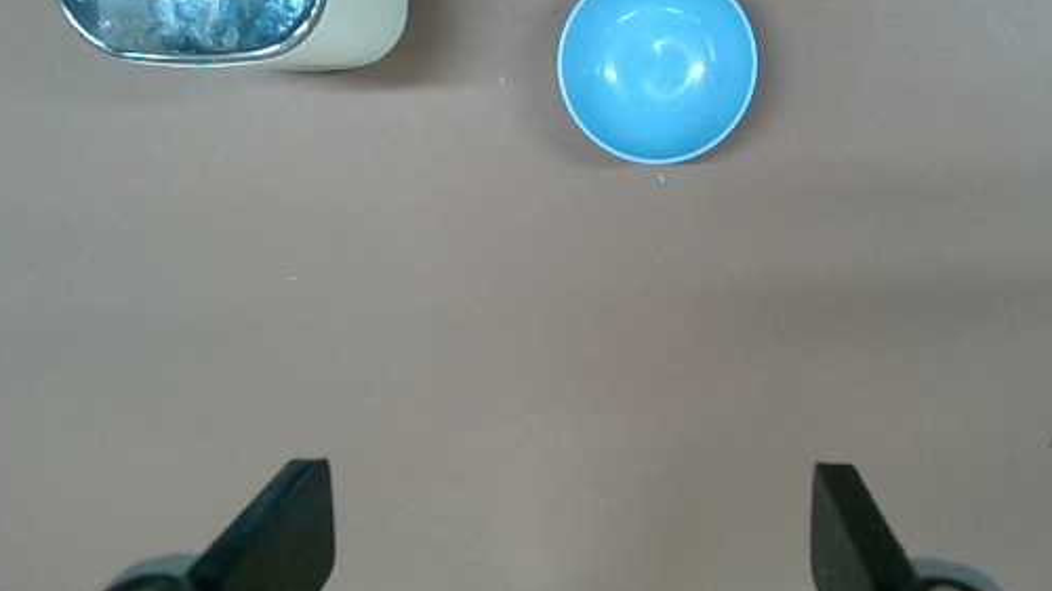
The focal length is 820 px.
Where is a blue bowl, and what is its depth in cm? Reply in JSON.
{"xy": [655, 64], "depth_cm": 58.8}
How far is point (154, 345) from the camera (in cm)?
65.2
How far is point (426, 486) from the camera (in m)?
0.663
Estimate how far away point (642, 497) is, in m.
0.659
